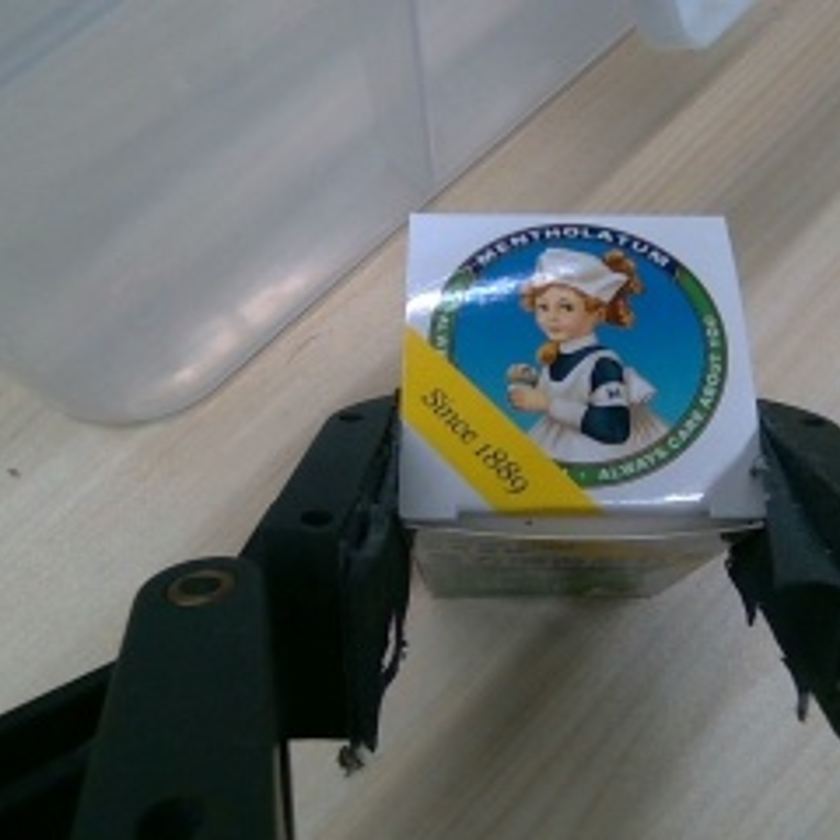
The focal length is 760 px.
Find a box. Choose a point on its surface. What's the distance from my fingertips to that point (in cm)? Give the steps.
Where the fingertips would meet: pixel (576, 470), depth ≈ 11.4 cm
Box: pixel (579, 463), depth ≈ 8.1 cm
Ahead = object depth - fingertip depth = 8.1 - 11.4 = -3.3 cm
Right of the fingertips ≈ -0.2 cm
Down from the fingertips ≈ -0.3 cm
Straight-line distance = √(ahead² + right² + down²) = √((-3.3)² + (-0.2)² + (-0.3)²) = 3.3 cm
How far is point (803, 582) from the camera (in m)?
0.07
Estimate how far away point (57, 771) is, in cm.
6.4
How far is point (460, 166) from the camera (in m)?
0.18
